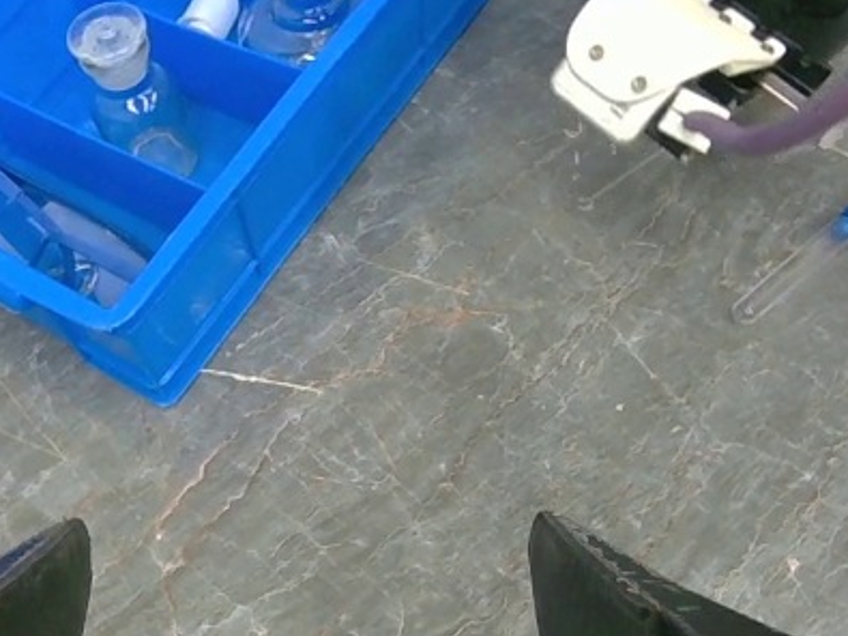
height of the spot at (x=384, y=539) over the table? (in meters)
0.000m
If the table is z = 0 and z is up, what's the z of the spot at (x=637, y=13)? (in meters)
0.139m
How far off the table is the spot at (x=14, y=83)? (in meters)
0.041m
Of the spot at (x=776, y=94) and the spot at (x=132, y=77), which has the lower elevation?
the spot at (x=132, y=77)
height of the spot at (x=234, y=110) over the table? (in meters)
0.016m
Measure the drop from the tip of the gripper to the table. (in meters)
0.219m
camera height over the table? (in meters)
0.361m
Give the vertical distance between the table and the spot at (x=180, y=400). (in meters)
0.000m
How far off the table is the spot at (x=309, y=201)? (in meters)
0.017m
